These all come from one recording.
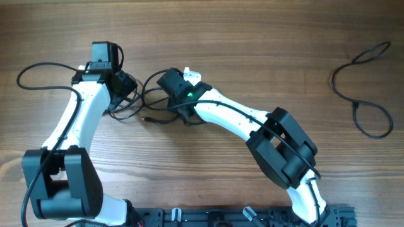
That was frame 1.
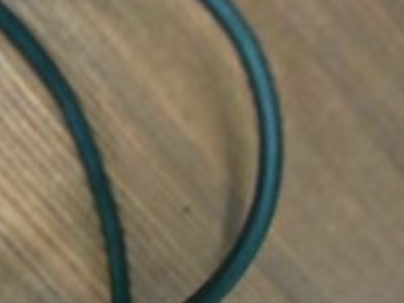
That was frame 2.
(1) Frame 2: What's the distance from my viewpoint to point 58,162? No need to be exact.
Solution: Close to 17 cm.
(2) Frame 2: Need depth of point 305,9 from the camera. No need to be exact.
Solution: About 20 cm from the camera.
